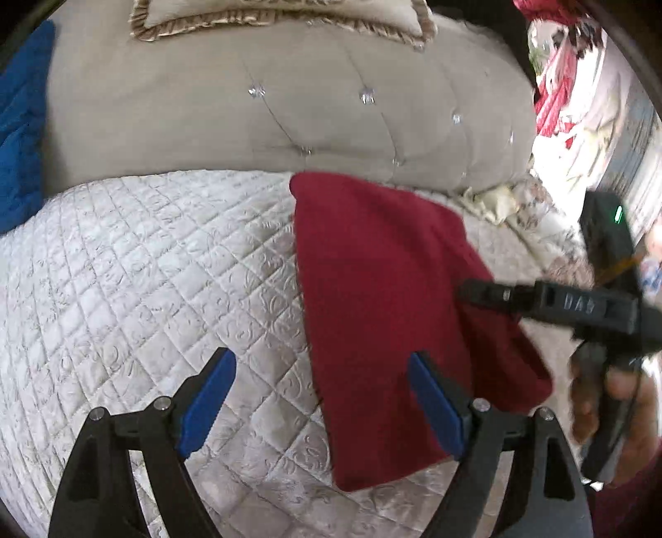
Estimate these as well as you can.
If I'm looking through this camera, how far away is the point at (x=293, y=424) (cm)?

About 15.6 centimeters

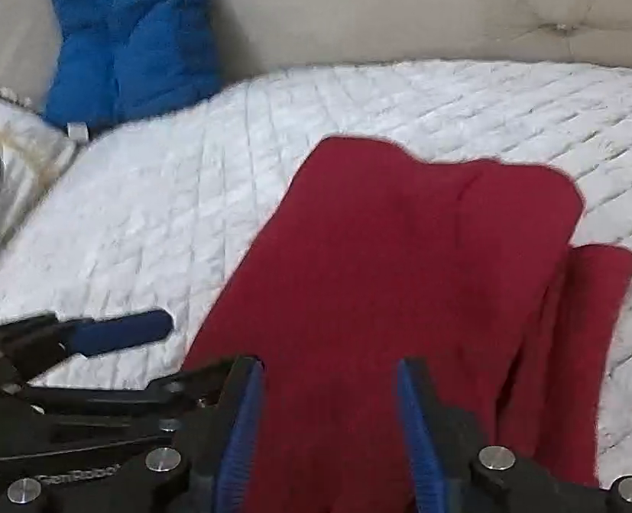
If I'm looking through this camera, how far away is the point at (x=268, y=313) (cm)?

About 22.9 centimeters

